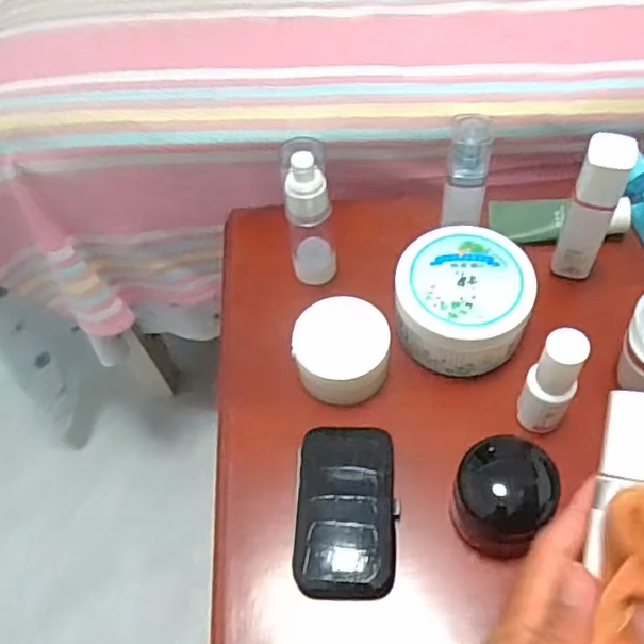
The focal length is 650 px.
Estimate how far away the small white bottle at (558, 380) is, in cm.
41.4
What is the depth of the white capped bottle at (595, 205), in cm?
46.2
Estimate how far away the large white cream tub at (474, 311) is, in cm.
47.4
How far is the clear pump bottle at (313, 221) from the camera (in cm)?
47.3
